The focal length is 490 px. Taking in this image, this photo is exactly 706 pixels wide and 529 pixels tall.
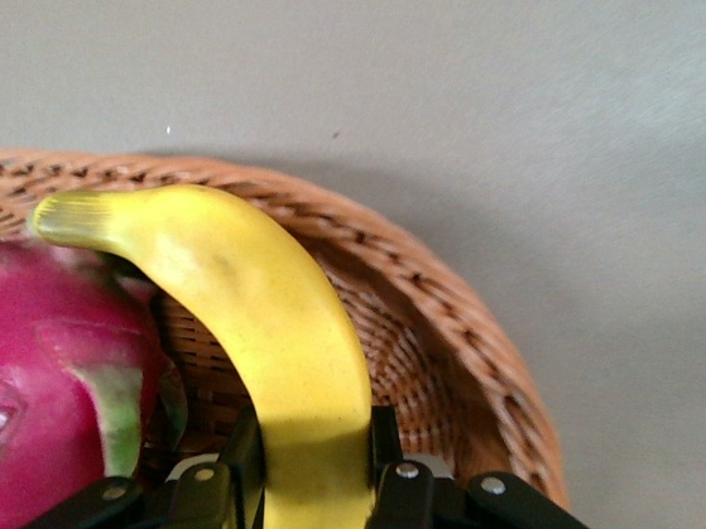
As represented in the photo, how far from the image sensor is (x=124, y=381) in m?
0.17

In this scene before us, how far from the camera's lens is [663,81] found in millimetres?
187

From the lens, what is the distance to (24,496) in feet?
0.50

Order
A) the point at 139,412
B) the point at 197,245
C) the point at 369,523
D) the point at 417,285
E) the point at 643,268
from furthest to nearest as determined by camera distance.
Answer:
the point at 643,268 > the point at 139,412 > the point at 417,285 > the point at 197,245 > the point at 369,523

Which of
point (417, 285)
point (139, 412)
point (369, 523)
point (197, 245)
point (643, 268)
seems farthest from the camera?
point (643, 268)

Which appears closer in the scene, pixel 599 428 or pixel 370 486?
pixel 370 486

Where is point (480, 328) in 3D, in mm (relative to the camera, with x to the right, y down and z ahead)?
(40, 20, 152)

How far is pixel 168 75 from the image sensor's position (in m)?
0.23

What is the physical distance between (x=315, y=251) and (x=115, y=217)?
74 millimetres

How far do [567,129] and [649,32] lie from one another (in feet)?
0.15

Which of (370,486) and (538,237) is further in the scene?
(538,237)

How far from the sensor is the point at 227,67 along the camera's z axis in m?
0.22

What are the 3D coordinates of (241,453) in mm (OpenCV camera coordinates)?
(-30, 50, 130)

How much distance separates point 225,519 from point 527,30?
0.652 feet

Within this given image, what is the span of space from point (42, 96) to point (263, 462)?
0.712ft

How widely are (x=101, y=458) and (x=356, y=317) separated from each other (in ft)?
0.36

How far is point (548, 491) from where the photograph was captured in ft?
0.51

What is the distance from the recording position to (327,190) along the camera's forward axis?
8.67 inches

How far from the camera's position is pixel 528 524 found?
0.10 metres

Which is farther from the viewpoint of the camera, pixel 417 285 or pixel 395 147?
pixel 395 147

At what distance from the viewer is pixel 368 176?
0.21 meters

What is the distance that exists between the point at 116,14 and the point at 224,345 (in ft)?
0.60

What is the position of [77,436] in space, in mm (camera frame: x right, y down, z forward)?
(-91, 57, 161)
